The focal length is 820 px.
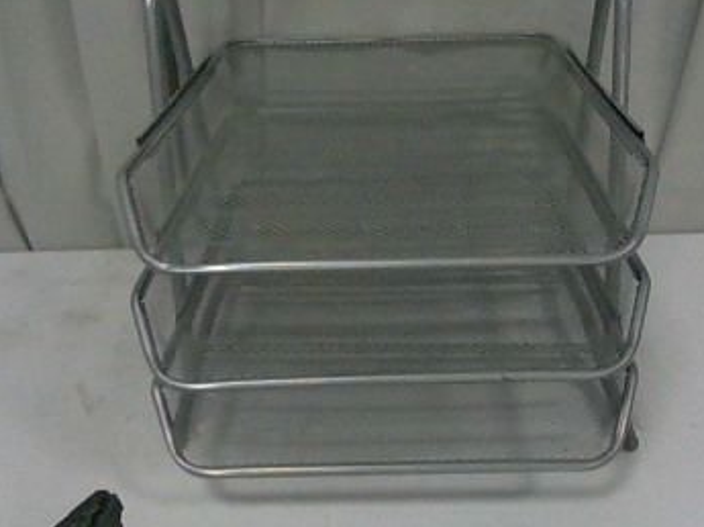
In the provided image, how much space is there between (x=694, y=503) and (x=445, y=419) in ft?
0.507

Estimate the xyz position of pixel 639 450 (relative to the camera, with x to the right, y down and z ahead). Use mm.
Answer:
(176, 115, 491)

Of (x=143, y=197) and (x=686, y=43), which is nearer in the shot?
(x=143, y=197)

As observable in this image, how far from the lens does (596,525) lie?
1.429ft

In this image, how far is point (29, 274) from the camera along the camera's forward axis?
27.80 inches

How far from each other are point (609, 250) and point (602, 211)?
56 millimetres

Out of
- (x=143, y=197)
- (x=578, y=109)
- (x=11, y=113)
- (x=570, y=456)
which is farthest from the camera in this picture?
(x=11, y=113)

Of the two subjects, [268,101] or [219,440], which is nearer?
[219,440]

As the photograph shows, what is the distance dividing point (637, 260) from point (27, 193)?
20.51 inches

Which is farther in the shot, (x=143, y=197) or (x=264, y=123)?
(x=264, y=123)

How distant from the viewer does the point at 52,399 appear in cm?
55.0

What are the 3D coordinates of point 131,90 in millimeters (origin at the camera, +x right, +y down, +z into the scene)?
(-173, -135, 648)

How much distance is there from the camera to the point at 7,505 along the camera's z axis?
463mm

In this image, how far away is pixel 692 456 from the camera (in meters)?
0.484

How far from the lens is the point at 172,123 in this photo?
46.2 centimetres

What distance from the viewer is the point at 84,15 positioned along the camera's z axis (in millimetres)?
616

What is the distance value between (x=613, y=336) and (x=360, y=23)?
344mm

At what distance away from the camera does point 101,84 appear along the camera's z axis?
0.643 meters

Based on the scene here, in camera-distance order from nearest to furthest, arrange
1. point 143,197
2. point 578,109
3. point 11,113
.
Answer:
point 143,197
point 578,109
point 11,113

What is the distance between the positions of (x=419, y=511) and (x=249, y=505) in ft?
0.317

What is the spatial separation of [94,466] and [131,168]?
0.200 meters

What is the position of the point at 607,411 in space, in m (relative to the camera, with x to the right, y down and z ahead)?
(0.163, 0.095, 0.513)

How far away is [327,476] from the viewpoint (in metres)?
0.478
